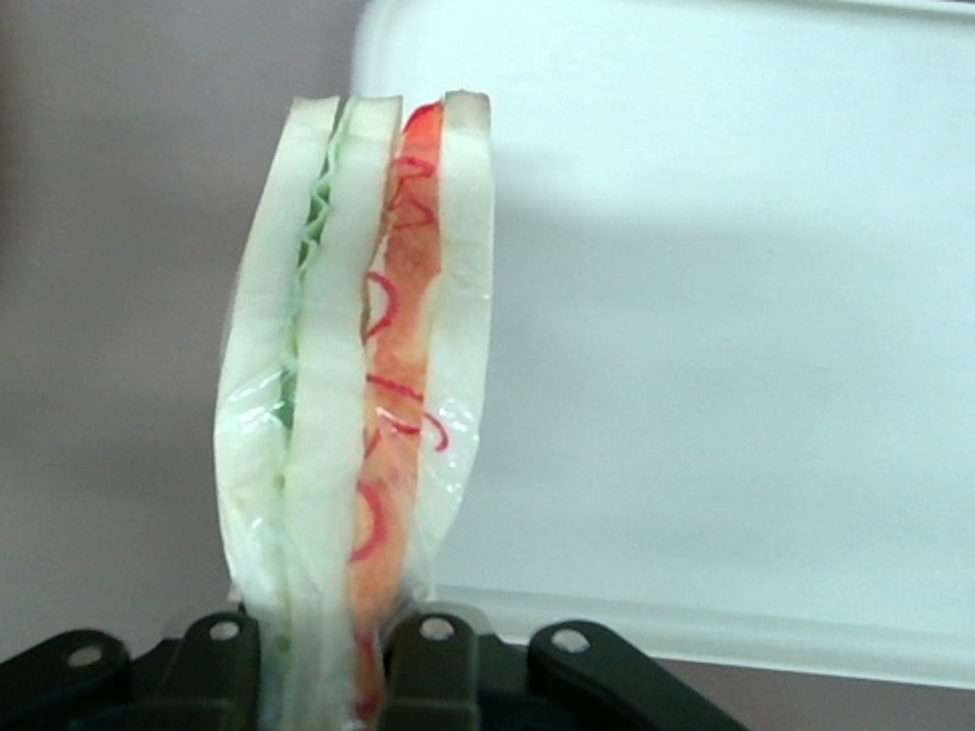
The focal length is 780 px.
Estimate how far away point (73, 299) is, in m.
0.30
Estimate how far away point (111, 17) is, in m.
0.27
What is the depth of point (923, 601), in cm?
32.9
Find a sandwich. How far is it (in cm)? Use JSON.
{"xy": [353, 409], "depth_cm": 14.9}
